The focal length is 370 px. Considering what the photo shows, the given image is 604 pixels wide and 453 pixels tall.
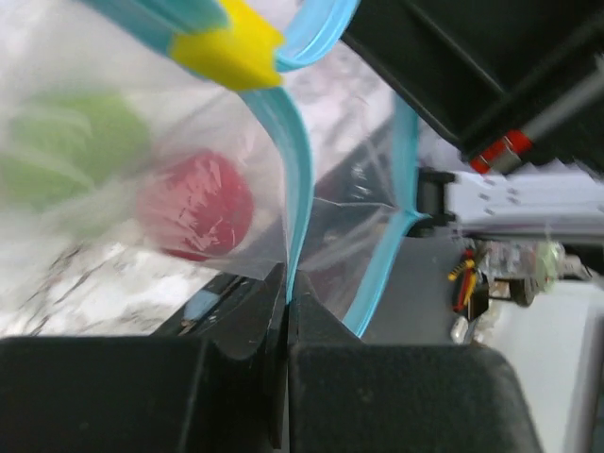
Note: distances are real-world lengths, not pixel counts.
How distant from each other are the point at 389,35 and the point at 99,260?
0.929ft

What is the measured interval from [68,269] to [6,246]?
43mm

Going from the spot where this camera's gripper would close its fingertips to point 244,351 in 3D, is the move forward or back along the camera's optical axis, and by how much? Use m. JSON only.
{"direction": "back", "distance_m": 0.081}

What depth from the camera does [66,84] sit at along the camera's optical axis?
0.934 ft

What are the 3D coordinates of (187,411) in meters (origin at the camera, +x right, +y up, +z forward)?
(-0.011, -0.017, 0.035)

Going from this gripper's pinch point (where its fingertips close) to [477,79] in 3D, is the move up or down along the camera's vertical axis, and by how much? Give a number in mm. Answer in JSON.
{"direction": "up", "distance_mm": 73}

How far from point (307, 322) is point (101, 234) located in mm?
277

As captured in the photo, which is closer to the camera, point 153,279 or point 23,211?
point 23,211

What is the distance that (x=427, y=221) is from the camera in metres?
0.454

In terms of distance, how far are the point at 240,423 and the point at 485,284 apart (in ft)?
3.410

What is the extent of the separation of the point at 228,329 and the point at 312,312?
2.3 cm

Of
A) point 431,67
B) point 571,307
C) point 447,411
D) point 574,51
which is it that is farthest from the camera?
point 571,307

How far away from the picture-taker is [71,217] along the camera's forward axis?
0.290 meters

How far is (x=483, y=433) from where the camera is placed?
0.096 feet

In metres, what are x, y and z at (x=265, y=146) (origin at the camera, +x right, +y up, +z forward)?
(-0.044, 0.096, 0.421)

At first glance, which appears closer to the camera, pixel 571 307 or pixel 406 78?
pixel 406 78

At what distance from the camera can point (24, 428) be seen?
0.098 feet

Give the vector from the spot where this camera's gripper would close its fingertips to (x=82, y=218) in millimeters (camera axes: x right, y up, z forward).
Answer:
(-173, 29, 147)

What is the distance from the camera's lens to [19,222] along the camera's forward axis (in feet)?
0.875

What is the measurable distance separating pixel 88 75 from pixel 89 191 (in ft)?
0.303

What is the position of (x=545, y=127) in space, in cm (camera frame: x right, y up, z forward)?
(8.0, 3.4, 12.1)

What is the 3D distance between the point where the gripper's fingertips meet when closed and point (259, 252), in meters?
0.280

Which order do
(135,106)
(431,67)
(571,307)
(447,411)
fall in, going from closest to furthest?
(447,411)
(431,67)
(135,106)
(571,307)

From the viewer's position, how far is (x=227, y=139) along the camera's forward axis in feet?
1.266

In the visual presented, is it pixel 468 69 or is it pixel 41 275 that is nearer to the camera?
pixel 468 69

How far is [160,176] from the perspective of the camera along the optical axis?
337mm

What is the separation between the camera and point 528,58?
0.123 m
